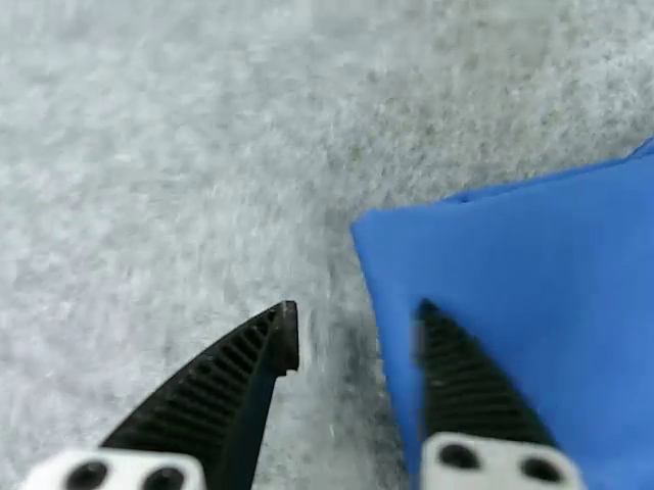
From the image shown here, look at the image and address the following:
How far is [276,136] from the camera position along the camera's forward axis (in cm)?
14.7

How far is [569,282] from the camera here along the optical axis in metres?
0.125

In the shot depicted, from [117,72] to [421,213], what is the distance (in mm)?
100

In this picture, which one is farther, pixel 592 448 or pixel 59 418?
pixel 59 418

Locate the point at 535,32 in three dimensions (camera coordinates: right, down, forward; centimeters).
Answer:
(7.1, -6.6, 14.9)

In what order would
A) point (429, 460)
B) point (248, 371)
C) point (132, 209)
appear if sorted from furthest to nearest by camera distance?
point (132, 209) → point (248, 371) → point (429, 460)

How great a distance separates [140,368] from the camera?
15.5 centimetres

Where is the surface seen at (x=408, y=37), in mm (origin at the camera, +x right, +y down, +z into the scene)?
(29, -63, 146)

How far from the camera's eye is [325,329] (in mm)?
157

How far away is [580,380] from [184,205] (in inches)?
4.94

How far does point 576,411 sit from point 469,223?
0.194 feet

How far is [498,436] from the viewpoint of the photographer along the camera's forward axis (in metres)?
0.081

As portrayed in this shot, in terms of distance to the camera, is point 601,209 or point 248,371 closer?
point 248,371

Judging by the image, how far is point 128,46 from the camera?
14.1 centimetres

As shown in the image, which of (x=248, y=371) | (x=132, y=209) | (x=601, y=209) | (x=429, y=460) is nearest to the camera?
(x=429, y=460)

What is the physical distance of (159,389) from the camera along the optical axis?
0.093m

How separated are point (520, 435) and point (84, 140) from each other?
0.139 meters

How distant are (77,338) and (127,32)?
0.320ft

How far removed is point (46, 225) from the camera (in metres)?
0.147

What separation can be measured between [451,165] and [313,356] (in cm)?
7.9

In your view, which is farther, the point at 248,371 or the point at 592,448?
the point at 592,448

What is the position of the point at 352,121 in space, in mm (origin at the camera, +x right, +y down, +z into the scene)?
(12, -37, 148)

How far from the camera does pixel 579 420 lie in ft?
0.419
